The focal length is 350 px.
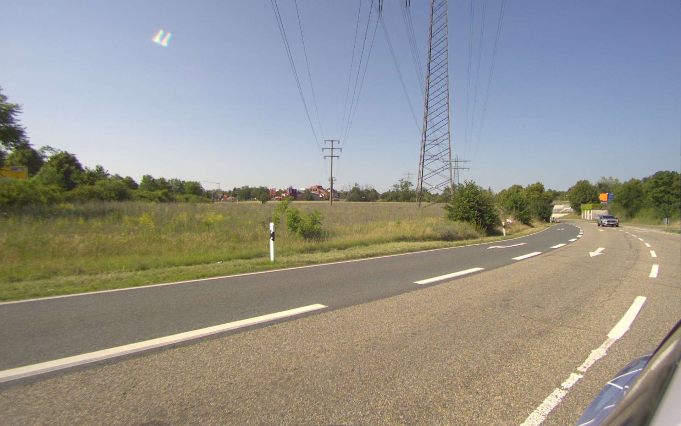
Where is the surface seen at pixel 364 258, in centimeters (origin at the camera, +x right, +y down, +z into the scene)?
(91, 152, 1127)

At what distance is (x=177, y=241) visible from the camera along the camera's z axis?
44.3 feet

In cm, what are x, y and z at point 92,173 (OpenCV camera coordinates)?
(-3813, -529, 5519)

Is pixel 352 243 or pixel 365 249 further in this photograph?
pixel 352 243

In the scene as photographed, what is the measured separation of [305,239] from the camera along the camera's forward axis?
15.3m

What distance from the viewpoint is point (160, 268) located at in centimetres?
899

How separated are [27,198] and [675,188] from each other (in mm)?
88788

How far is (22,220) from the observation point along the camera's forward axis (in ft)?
64.6

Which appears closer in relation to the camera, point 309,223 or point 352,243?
point 352,243

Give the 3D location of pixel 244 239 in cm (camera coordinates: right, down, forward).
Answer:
(-376, 120, 1447)

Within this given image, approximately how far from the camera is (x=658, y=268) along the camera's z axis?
9.67 metres

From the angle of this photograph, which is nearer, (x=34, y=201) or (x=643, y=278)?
(x=643, y=278)

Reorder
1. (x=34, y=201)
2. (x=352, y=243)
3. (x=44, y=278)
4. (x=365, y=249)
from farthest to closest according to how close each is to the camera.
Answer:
(x=34, y=201)
(x=352, y=243)
(x=365, y=249)
(x=44, y=278)

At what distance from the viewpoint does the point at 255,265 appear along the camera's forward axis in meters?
9.61

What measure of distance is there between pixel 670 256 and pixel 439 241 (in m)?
8.53

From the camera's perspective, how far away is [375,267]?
9370 mm

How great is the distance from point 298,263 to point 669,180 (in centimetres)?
7660

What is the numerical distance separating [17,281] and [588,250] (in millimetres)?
18302

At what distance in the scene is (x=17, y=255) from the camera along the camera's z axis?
367 inches

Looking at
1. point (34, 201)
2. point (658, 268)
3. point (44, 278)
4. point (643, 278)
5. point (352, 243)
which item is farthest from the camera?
point (34, 201)

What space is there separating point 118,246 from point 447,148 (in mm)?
57597

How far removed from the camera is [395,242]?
51.7 feet

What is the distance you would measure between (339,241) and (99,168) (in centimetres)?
5676
